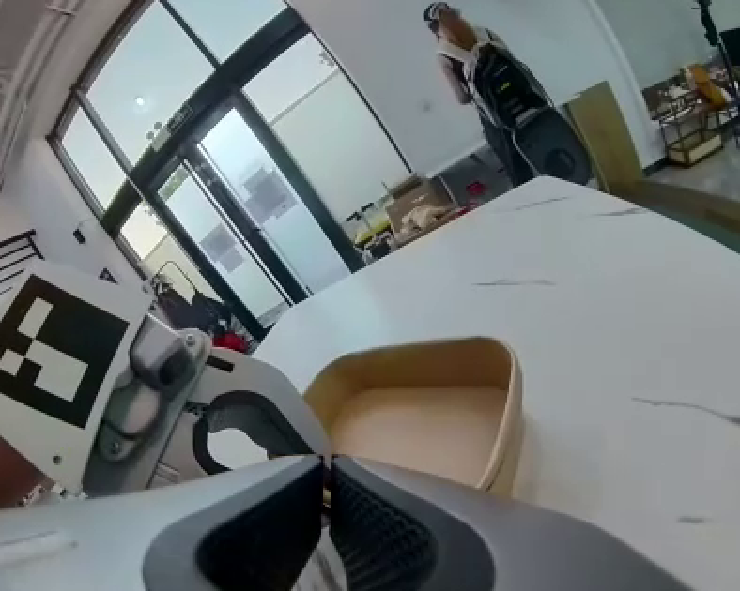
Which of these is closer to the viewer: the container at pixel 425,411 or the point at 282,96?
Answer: container at pixel 425,411
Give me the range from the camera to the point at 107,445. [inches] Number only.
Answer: 3.4
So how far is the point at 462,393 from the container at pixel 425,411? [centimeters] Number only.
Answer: 3.2
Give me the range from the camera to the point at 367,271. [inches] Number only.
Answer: 25.4
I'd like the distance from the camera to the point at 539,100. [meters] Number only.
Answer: 1.250
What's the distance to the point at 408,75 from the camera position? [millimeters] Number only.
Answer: 2094
